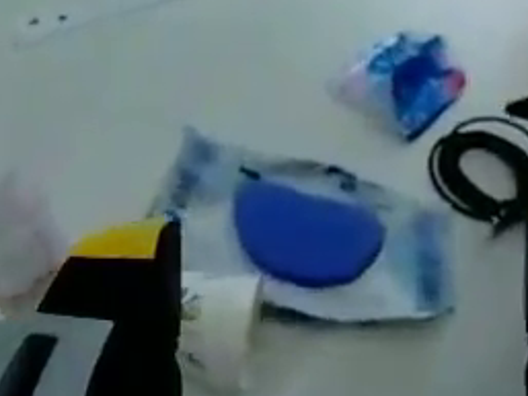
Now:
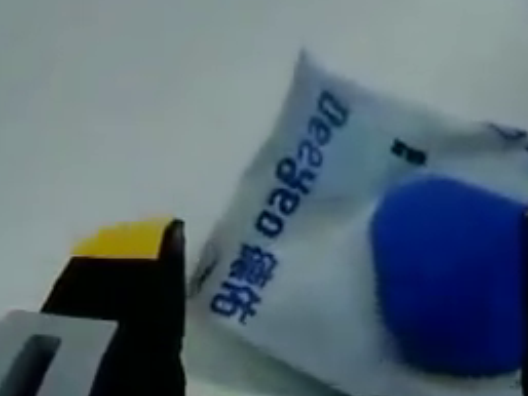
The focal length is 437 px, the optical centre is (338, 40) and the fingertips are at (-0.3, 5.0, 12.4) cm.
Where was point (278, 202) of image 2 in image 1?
[175, 205]
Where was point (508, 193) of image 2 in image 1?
[313, 192]
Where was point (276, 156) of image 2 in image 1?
[171, 186]
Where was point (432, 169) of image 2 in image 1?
[264, 181]
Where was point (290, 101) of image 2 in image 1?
[180, 155]
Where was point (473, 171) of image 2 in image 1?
[291, 182]
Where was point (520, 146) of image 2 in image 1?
[318, 170]
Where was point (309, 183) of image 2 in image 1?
[190, 192]
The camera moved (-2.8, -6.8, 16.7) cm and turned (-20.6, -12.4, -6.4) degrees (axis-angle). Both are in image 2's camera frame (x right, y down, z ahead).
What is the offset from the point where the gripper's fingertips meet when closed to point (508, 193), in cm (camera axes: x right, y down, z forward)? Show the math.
Same point in image 1: (313, 192)
Lens distortion: large, but it mostly cancels out here
Without the rotation = (313, 192) rotated by (20.6, 12.4, 6.4) degrees = (400, 31)
Parallax in y = 31 - 193 = -162 px
Pixels from centre = 31 - 40 = -9 px
Depth = (focal length · move down - pixels from centre · move ahead) / parallax = (437 · (-6.8) - (-9) · 16.7) / (-162) = (-2971.6 - (-150.3)) / (-162) = -2821.3 / (-162) = 17.4 cm
Right of the camera ≈ 7.5 cm
Down from the camera ≈ 6.8 cm
From the fingertips = (right, down, depth) - fingertips = (7.5, 6.8, 17.4) - (-0.3, 5.0, 12.4) = (7.8, 1.8, 5.0) cm
Between the fingers? no
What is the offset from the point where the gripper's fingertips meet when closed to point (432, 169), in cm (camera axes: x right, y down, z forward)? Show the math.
Same point in image 1: (264, 181)
Lens distortion: small
Without the rotation = (264, 181) rotated by (20.6, 12.4, 6.4) degrees = (355, 15)
Parallax in y = 15 - 169 = -154 px
Pixels from centre = 15 - 40 = -25 px
Depth = (focal length · move down - pixels from centre · move ahead) / parallax = (437 · (-6.8) - (-25) · 16.7) / (-154) = (-2971.6 - (-417.5)) / (-154) = -2554.1 / (-154) = 16.6 cm
Right of the camera ≈ 3.7 cm
Down from the camera ≈ 5.1 cm
From the fingertips = (right, down, depth) - fingertips = (3.7, 5.1, 16.6) - (-0.3, 5.0, 12.4) = (4.0, 0.1, 4.2) cm
Between the fingers? no
